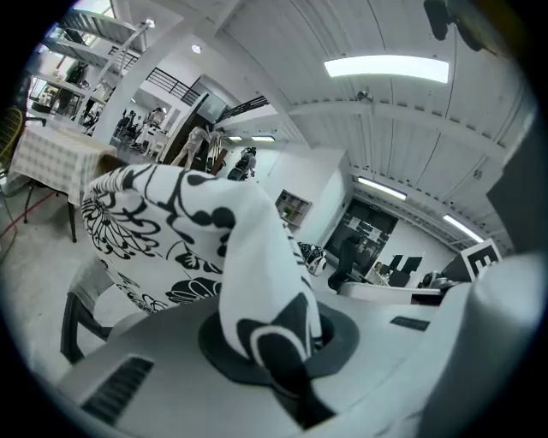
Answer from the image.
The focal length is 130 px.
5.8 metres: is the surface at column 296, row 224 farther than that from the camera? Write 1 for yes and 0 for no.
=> 0
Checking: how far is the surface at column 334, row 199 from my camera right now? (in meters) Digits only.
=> 3.45
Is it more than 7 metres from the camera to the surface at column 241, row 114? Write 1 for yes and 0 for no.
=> 0
